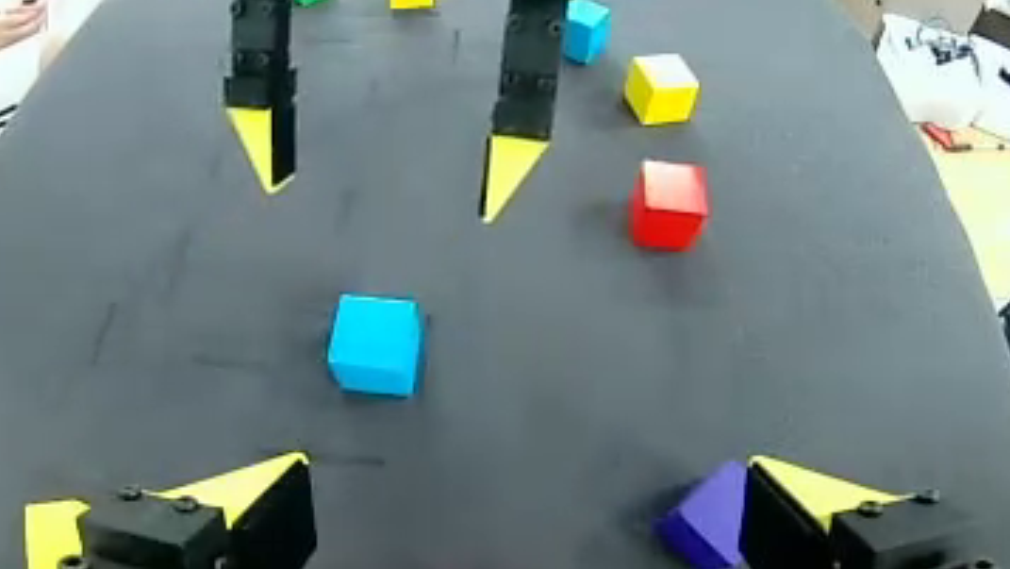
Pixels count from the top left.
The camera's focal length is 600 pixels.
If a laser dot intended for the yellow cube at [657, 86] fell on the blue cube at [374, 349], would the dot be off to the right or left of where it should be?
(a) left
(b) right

a

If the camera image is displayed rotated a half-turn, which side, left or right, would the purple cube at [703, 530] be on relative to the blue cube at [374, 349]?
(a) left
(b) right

a

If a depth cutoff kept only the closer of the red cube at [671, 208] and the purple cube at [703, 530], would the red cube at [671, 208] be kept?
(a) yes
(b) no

b

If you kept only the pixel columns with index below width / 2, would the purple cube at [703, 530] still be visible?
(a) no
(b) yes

a

